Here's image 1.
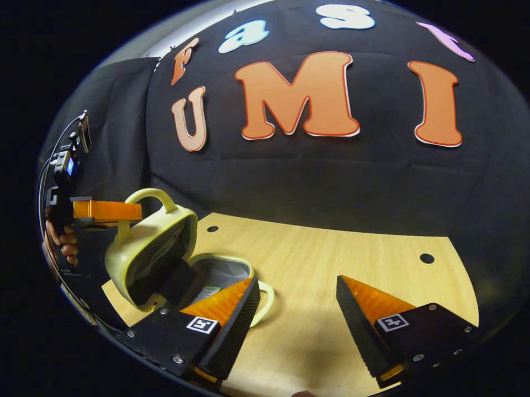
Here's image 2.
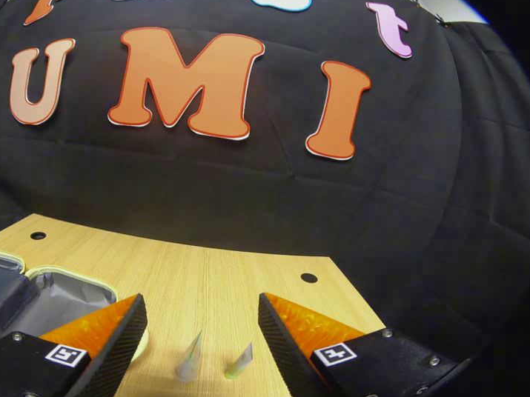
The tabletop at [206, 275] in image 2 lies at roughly 57.0 cm from the camera.
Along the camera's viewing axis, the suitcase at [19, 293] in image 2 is 21.7 cm out.
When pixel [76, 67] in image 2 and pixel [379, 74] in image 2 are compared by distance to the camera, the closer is pixel [76, 67] in image 2.
